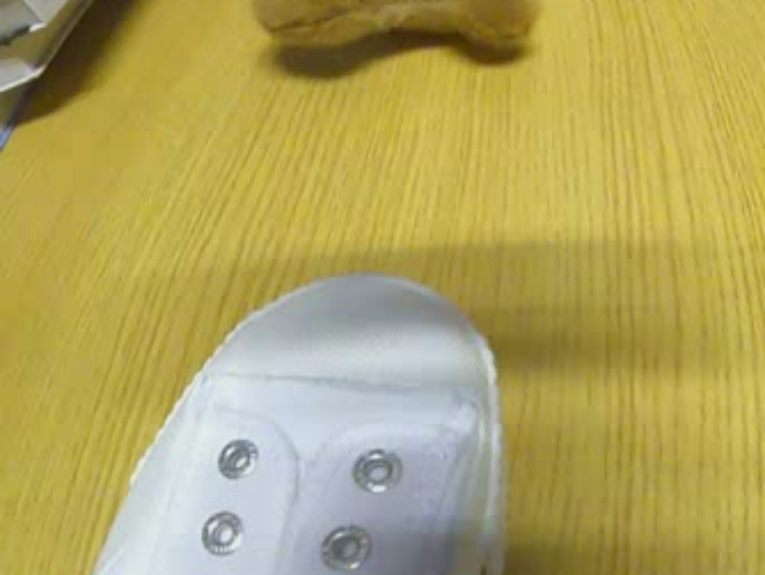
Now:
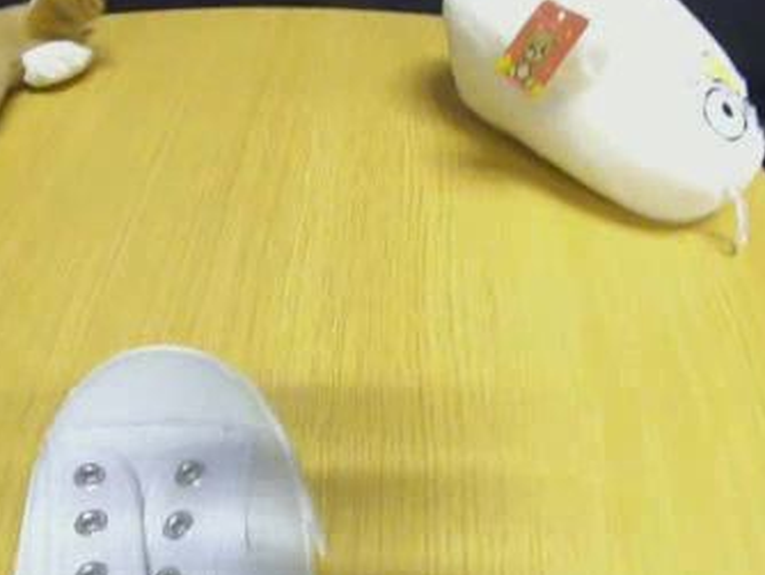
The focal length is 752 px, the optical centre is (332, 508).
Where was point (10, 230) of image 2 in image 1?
[672, 101]
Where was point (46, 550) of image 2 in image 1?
out of view
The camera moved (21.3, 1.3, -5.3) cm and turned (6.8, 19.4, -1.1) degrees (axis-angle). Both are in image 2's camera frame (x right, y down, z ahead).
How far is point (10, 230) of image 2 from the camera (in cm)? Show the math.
In image 1: (672, 101)
Lens distortion: too large to triangulate
Estimated depth ≈ 33.6 cm
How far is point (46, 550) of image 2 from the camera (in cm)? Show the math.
In image 1: out of view, so can't triangulate
Estimated depth ≈ 19.1 cm
